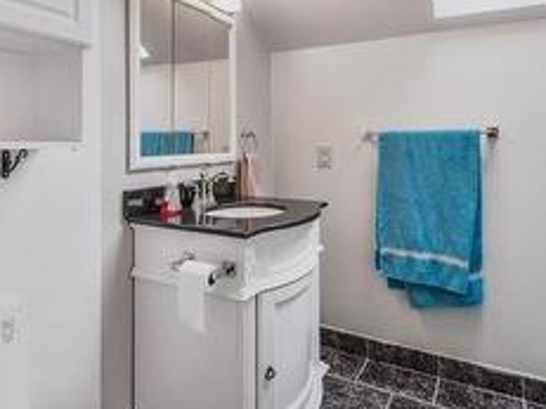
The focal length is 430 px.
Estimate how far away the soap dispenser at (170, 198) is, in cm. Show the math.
Opposite edges: (176, 177), (169, 221)
Real size ≈ 17.4 cm
Apparent size = sqrt((176 - 169)^2 + (221 - 177)^2) = 45 px
Distance from the camera = focal length * real size / apparent size = 430 * 17.4 / 45 = 166.3 cm
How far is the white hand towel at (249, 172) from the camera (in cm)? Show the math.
Opposite edges: (244, 152), (252, 197)
Real size ≈ 23.2 cm
Apparent size = sqrt((252 - 244)^2 + (197 - 152)^2) = 46 px
Distance from the camera = focal length * real size / apparent size = 430 * 23.2 / 46 = 216.9 cm
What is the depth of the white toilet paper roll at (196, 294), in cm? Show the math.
Opposite edges: (199, 260), (187, 327)
Real size ≈ 20.8 cm
Apparent size = sqrt((199 - 187)^2 + (327 - 260)^2) = 68 px
Distance from the camera = focal length * real size / apparent size = 430 * 20.8 / 68 = 131.5 cm
